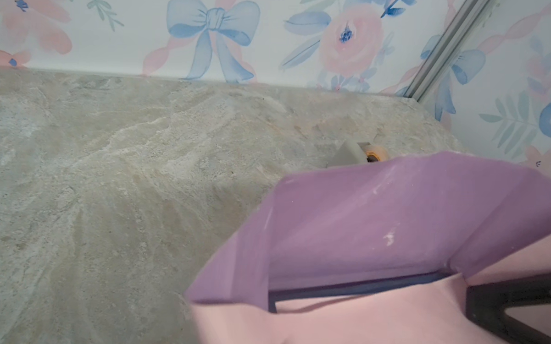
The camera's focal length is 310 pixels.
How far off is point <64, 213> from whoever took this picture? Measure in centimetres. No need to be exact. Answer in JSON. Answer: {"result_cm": 25}
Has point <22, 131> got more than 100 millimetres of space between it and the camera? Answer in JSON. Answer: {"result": true}
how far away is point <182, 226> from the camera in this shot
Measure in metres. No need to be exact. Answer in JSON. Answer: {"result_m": 0.28}
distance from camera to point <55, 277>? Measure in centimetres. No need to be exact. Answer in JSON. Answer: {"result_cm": 21}
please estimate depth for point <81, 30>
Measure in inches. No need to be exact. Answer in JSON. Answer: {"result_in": 15}
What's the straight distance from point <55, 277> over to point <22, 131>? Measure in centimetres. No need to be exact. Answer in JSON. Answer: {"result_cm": 17}
